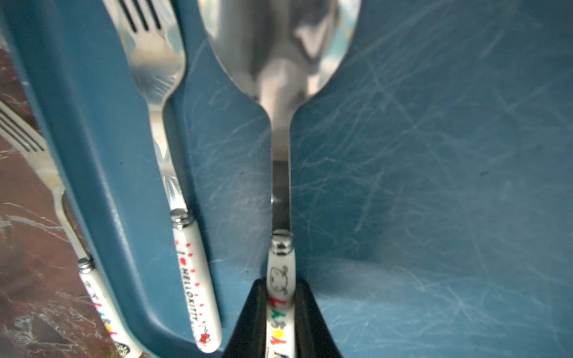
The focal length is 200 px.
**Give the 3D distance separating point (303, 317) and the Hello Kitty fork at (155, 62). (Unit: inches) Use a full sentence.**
The estimated distance from the Hello Kitty fork at (155, 62) to point (303, 317) is 3.7 inches.

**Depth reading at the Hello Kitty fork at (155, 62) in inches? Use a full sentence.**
The camera is separated from the Hello Kitty fork at (155, 62) by 2.6 inches.

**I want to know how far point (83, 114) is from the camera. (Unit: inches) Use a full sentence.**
The distance between the lens and point (83, 114) is 3.3 inches.

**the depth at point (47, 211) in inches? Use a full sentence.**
As far as I can tell, point (47, 211) is 4.7 inches from the camera.

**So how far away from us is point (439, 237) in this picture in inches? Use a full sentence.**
Point (439, 237) appears at a camera distance of 2.9 inches.

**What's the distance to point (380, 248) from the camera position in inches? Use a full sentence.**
Point (380, 248) lies at roughly 3.1 inches from the camera.

